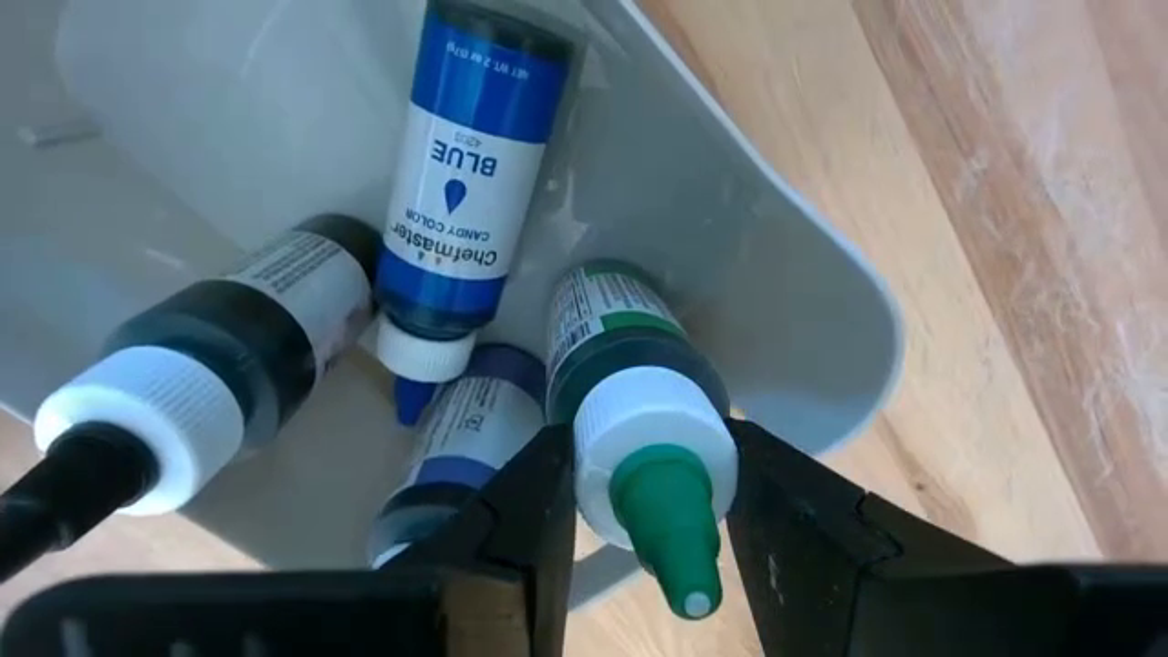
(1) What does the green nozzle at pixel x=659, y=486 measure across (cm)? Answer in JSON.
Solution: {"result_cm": 1.1}
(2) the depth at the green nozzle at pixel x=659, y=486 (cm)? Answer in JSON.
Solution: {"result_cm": 8.0}
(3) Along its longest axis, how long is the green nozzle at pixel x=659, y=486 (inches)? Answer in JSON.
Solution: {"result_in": 0.9}
